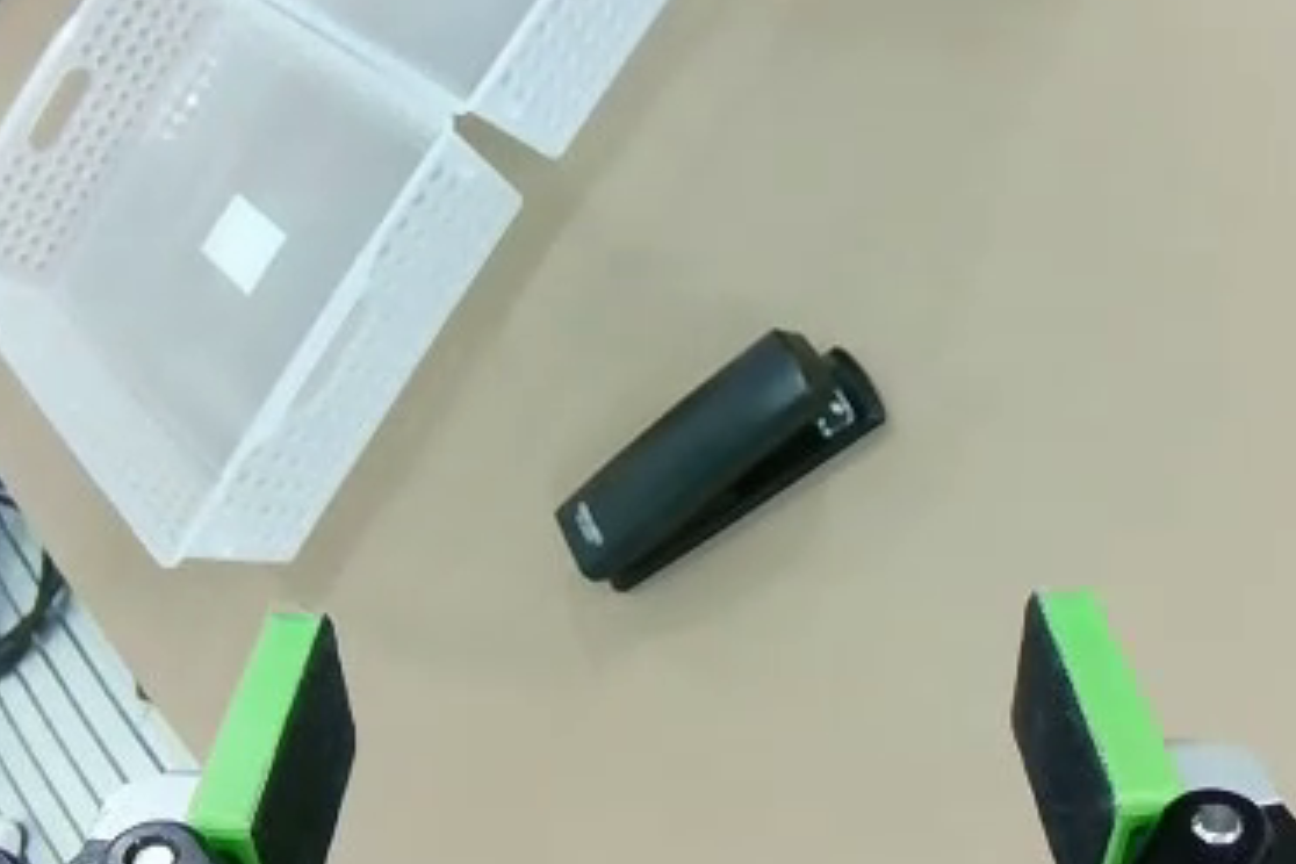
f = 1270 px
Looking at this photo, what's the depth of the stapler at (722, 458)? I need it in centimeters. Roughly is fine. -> 42 cm
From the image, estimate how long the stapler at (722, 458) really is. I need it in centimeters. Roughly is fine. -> 12 cm
